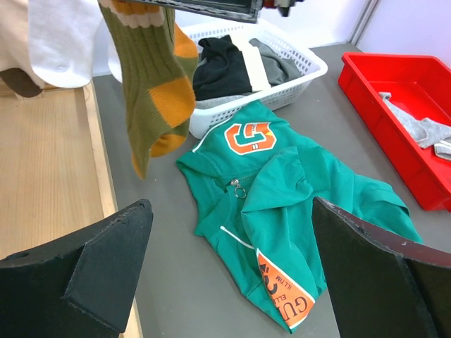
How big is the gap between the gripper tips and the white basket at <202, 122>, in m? Straight-line range from the fingertips to the white basket at <202, 122>: 0.345 m.
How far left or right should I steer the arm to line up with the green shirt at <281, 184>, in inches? The side offset from the fingertips to the green shirt at <281, 184> works out to 3.0 in right.
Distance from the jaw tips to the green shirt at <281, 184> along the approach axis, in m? The forward distance from the fingertips along the gripper's axis to the green shirt at <281, 184> is 0.170 m.
